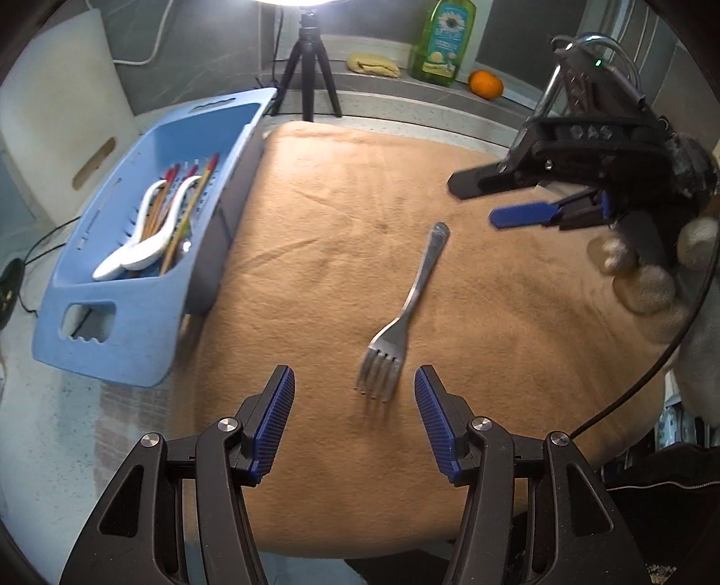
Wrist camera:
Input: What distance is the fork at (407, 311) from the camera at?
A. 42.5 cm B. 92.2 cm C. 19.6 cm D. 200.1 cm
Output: C
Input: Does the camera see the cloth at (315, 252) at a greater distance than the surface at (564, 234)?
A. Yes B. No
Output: B
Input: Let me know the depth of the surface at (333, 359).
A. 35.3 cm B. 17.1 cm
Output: B
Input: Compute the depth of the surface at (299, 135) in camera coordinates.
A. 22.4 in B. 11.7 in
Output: B
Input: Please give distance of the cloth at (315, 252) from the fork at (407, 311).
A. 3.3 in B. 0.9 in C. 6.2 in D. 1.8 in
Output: A
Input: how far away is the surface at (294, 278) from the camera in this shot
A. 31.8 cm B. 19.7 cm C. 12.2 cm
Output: B
